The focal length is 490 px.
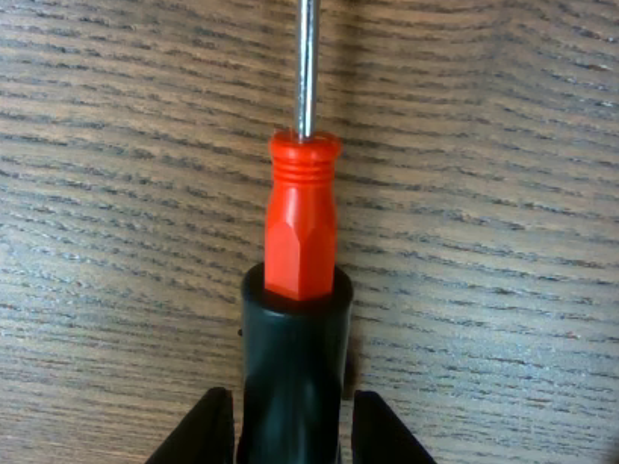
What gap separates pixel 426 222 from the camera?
3.39 inches

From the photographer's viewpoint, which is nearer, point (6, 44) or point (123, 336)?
point (6, 44)

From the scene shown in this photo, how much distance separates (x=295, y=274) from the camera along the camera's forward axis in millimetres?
75

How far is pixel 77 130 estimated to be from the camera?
0.260 feet

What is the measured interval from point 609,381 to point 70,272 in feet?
0.357

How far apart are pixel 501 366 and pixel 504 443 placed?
23 millimetres

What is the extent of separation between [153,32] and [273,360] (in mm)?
54

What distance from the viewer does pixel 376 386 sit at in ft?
0.336

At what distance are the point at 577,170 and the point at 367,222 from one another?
0.035 metres

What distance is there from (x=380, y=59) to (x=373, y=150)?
14 mm

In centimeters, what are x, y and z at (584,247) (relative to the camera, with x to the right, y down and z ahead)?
(4.9, 0.3, 8.8)

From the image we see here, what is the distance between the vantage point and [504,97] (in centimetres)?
7.7

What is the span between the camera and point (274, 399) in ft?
0.263

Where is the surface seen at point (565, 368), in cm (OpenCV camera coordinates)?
(5.1, 2.7, 9.9)

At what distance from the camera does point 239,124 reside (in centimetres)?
7.9

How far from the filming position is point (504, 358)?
0.099m

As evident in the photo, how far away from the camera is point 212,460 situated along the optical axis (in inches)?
2.89

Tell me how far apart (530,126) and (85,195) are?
2.95 inches

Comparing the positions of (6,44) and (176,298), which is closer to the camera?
(6,44)

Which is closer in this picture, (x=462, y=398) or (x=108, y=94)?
(x=108, y=94)

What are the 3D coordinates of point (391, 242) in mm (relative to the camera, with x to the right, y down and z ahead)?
(14, 2, 88)
